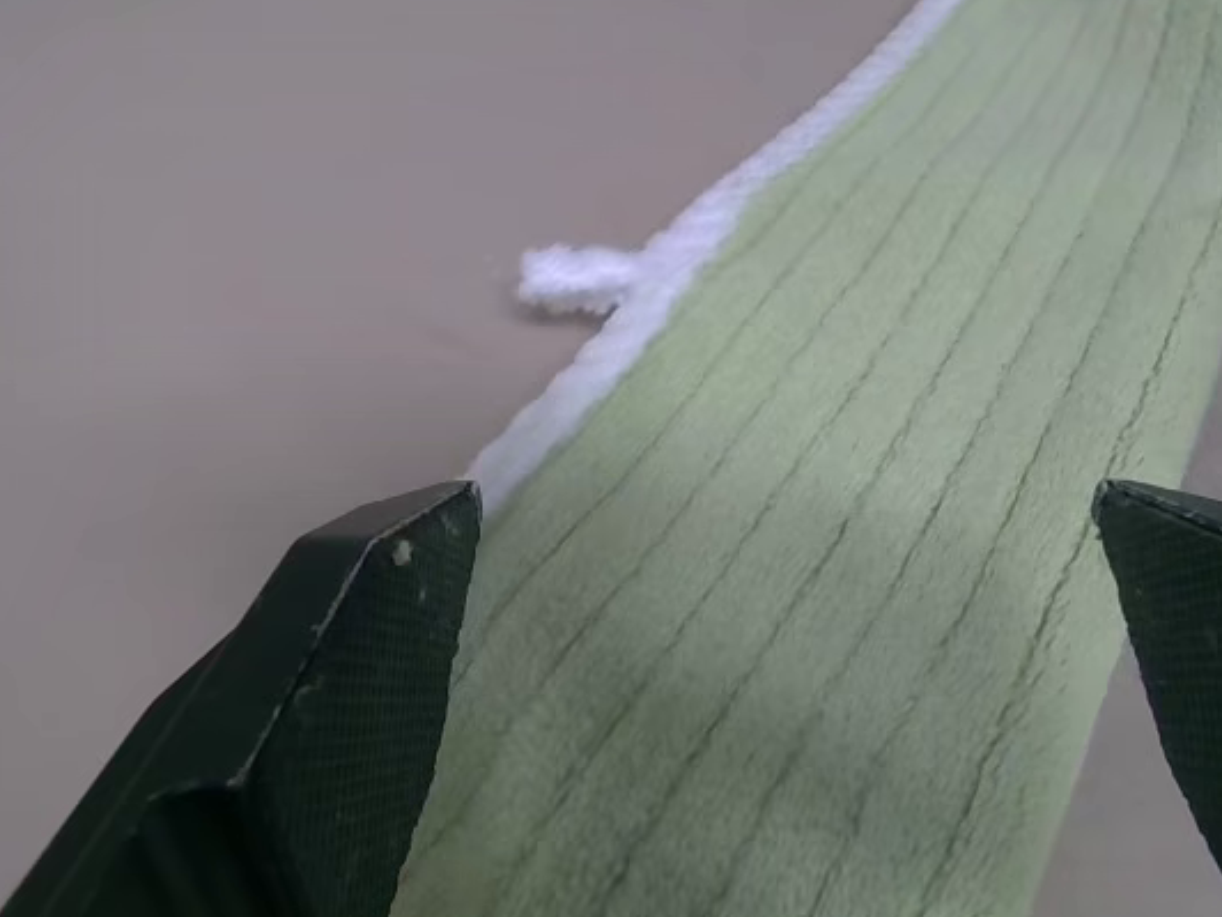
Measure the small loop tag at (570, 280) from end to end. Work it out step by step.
Actual span ≈ 2.6 cm
Opposite edges: (520, 278), (633, 284)
Apparent span = √((633 - 520)² + (284 - 278)²) = 113 px
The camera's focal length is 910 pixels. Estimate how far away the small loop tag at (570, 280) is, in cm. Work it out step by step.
Distance = focal length · actual span / apparent span = 910 · 2.6 / 113 = 20.9 cm
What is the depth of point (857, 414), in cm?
17.2
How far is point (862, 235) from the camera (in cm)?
20.6
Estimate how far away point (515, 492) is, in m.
0.158
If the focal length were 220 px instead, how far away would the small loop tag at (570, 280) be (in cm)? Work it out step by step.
Distance = focal length · actual span / apparent span = 220 · 2.6 / 113 = 5.1 cm
